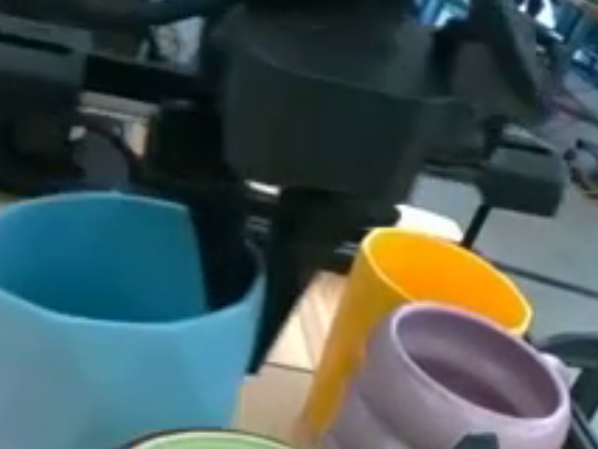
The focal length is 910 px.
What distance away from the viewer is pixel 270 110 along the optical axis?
0.238m

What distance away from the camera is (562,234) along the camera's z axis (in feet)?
12.533

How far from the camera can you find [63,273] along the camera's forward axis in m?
0.332

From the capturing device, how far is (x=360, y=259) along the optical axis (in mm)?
417

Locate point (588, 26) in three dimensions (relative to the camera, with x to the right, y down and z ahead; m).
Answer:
(1.565, -1.072, 4.823)

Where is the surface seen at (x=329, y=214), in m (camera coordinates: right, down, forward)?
(0.011, -0.003, 0.282)

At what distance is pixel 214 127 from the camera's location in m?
0.292

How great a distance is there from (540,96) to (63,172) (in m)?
0.468

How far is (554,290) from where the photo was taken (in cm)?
322.0

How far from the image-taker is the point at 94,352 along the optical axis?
28.5 cm

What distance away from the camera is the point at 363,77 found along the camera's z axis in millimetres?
236

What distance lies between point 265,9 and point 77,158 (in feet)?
1.422

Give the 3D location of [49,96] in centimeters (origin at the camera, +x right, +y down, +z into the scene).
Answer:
(-6.8, -3.5, 28.2)

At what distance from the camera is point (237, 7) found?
26.1cm
